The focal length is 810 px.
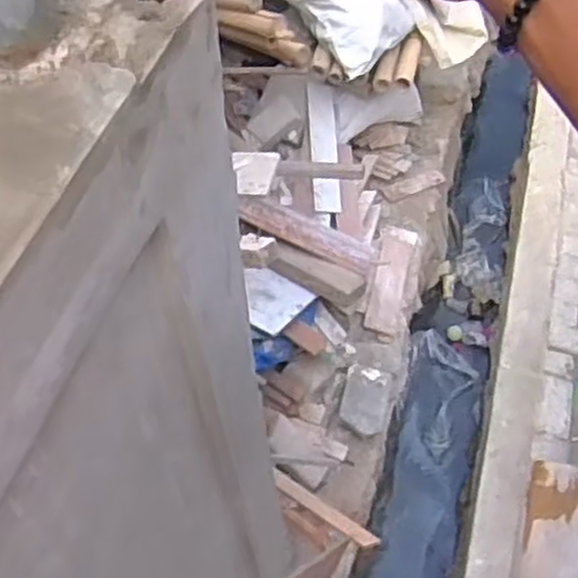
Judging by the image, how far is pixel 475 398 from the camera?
2.542m

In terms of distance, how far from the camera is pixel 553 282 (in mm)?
2426

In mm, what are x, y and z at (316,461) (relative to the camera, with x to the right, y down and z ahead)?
(73, 432, 2071)

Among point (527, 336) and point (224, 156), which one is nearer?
point (224, 156)

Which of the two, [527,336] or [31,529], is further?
[527,336]

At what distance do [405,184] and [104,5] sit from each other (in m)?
2.205

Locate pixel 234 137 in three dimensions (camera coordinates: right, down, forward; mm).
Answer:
(-162, -461, 2424)

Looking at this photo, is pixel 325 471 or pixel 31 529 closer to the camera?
pixel 31 529

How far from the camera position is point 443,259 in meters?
2.745

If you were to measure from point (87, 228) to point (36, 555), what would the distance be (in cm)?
20.2

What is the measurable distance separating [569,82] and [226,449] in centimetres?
56.2

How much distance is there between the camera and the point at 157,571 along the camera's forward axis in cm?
71.1

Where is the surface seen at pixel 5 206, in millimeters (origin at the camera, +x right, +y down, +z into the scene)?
(-137, -41, 400)

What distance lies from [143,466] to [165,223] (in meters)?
0.207

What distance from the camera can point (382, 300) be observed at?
2.372 meters

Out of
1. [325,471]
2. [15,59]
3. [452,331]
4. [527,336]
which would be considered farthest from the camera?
[452,331]

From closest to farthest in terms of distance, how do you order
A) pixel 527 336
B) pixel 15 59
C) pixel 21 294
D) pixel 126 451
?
pixel 21 294, pixel 15 59, pixel 126 451, pixel 527 336

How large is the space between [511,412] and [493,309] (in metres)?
0.597

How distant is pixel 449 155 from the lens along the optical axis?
9.435ft

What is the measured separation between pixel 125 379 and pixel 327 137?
191.6 centimetres

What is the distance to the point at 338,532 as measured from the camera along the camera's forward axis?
1.464 meters

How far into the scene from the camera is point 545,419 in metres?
2.249

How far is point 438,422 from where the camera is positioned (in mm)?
2558
